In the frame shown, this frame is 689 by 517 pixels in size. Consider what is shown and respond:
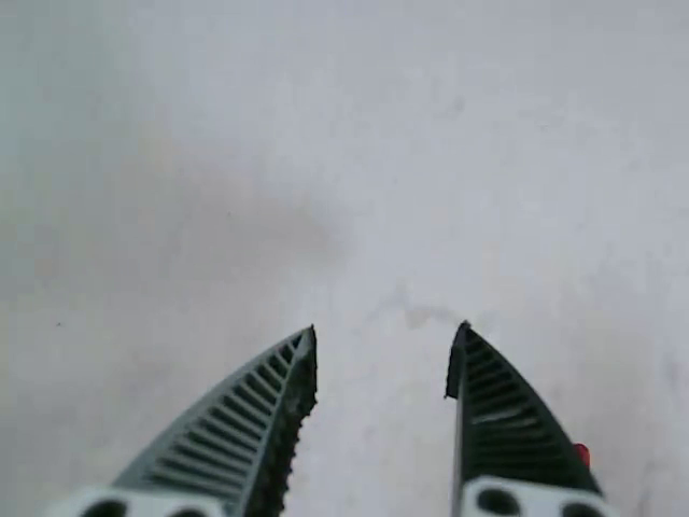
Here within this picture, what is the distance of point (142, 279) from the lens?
167 mm

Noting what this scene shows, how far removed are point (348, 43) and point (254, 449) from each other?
15.9 centimetres

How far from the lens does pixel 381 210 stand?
183 millimetres

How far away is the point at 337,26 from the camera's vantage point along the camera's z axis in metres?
0.191

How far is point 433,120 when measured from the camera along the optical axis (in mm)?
192

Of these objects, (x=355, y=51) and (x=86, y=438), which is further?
(x=355, y=51)

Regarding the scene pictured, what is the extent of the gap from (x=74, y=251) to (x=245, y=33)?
0.101 meters

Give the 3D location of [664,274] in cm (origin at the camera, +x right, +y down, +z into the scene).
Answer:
(12.8, 0.6, 19.5)

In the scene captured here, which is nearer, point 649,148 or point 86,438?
point 86,438

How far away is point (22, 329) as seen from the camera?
0.521 ft

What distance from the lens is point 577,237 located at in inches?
7.54

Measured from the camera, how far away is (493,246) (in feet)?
0.613

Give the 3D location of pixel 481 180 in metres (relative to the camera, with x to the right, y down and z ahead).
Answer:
(0.054, -0.031, 0.190)

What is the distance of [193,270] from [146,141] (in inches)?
1.94

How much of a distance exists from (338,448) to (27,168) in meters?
0.143

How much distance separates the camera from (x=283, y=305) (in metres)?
0.172

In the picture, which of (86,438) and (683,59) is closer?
(86,438)

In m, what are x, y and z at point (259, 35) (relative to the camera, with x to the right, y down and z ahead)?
(-0.032, -0.085, 0.186)

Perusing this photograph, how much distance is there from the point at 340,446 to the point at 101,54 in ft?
0.536

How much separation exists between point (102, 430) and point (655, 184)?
227 mm

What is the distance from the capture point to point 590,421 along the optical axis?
0.600 ft
